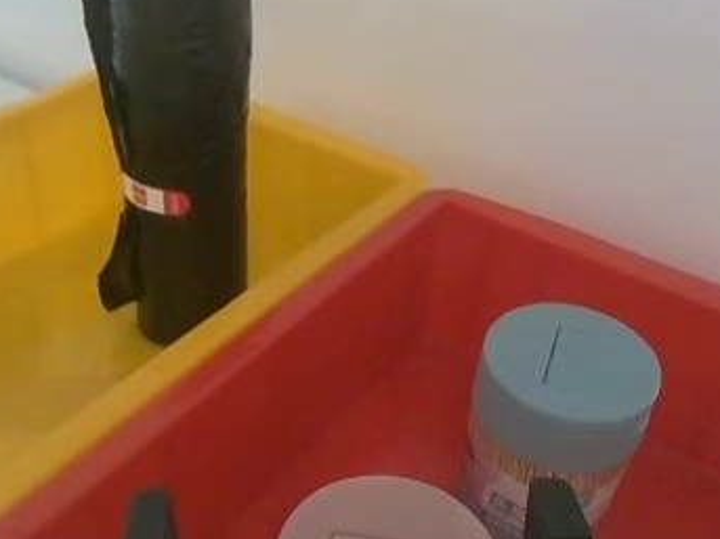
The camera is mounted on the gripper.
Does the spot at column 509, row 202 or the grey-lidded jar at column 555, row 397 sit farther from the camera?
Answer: It's the spot at column 509, row 202.
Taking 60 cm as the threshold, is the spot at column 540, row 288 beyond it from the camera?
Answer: No.
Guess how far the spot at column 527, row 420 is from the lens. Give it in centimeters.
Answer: Roughly 21.8 cm.
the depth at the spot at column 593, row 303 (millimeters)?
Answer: It's about 304 mm away.
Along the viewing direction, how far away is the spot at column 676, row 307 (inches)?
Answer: It's roughly 11.3 in from the lens.
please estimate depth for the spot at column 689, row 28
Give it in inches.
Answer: Its depth is about 11.3 in.
